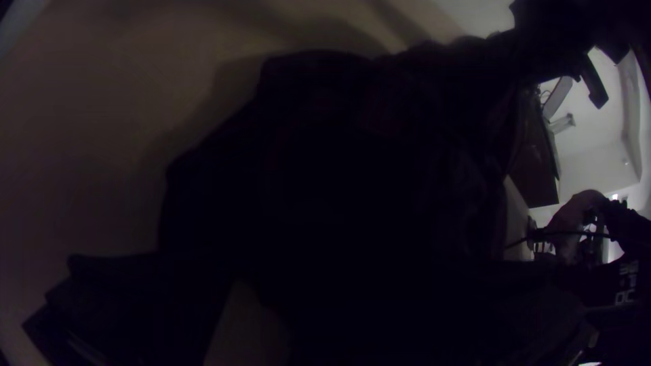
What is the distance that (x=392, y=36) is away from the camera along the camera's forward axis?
25.0cm

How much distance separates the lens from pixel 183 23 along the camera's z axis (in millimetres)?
152

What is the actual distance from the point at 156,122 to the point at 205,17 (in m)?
0.116

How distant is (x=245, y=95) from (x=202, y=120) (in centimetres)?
3.9

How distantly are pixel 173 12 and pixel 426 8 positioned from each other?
0.461 metres

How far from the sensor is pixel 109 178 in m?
0.119

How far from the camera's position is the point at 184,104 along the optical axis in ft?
0.481

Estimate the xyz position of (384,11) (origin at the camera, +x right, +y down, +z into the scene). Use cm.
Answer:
(11.0, -26.0, 25.9)

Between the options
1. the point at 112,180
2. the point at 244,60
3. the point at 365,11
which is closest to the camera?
the point at 112,180

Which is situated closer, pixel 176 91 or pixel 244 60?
pixel 176 91

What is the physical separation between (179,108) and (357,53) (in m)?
0.182

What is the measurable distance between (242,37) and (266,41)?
22 millimetres

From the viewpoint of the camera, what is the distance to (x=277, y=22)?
18.7cm

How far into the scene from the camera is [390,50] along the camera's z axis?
0.784 ft

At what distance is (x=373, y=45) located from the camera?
0.751ft

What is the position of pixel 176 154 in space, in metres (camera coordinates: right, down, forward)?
(-0.090, -0.023, 0.141)

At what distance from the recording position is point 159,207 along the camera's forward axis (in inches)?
5.18

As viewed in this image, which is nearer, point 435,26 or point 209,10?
point 209,10

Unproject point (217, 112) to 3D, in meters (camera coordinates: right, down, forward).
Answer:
(-0.067, -0.055, 0.155)

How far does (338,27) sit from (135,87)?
211 mm

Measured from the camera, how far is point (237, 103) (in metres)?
0.162

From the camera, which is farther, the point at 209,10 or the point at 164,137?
the point at 209,10

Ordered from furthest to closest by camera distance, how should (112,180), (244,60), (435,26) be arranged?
(435,26)
(244,60)
(112,180)
